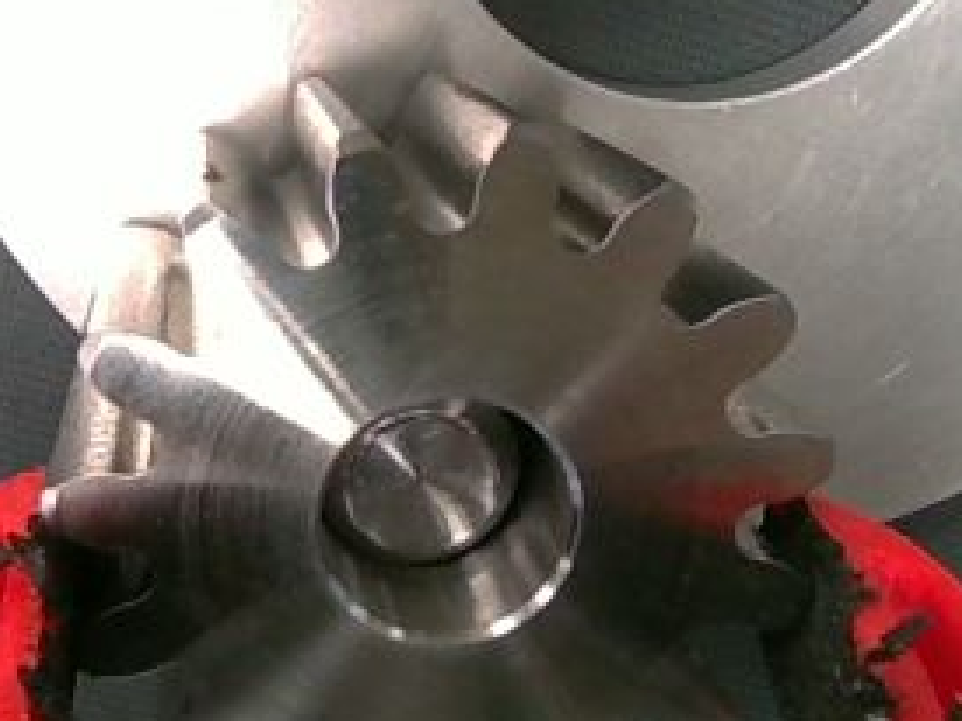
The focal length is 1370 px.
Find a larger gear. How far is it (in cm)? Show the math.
Position in the image: (421, 460)
Edge pixels: (98, 304), (691, 627)
Apparent span = √((691 - 98)² + (627 - 304)²) = 675 px
Physical span ≈ 4.3 cm
Distance = focal length · physical span / apparent span = 1370 · 4.3 / 675 = 8.7 cm
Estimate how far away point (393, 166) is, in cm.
8.3
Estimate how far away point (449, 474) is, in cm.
8.5
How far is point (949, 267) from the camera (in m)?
0.123
